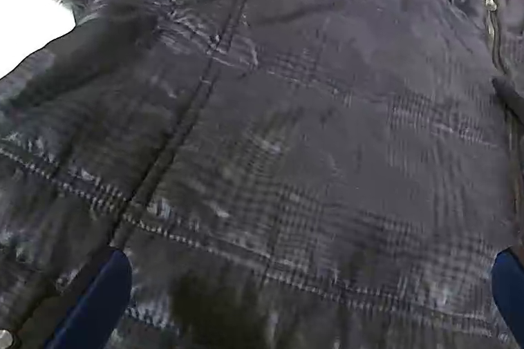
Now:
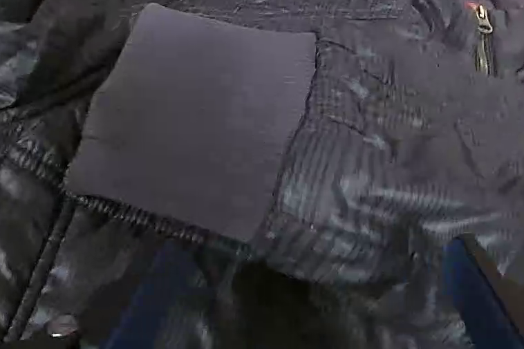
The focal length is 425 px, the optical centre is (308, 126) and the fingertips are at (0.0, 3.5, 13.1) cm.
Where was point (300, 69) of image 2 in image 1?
[362, 14]
